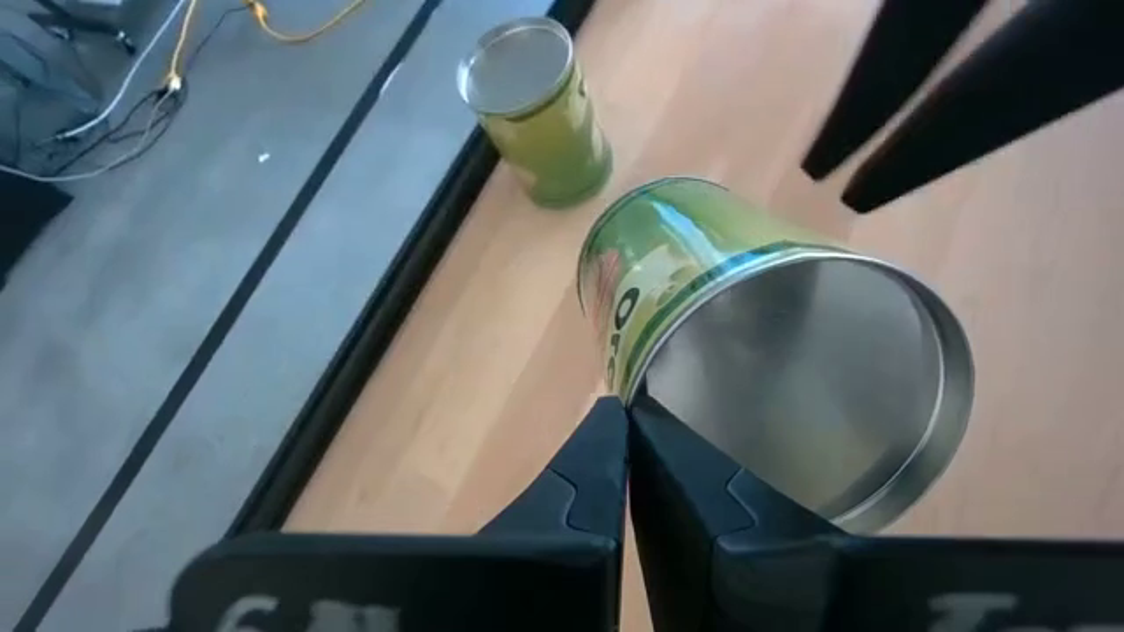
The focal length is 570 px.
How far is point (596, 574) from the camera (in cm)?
3.5
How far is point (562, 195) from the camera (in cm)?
37.7
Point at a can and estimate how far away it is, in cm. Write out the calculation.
Pixel: (520, 81)
Endpoints: (488, 131), (587, 96)
Span in the image = √((587 − 488)² + (131 − 96)²) = 105 px
Physical span ≈ 6.0 cm
Distance = focal length × physical span ÷ span in the image = 570 × 6.0 ÷ 105 = 32.6 cm
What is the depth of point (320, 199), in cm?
167.8
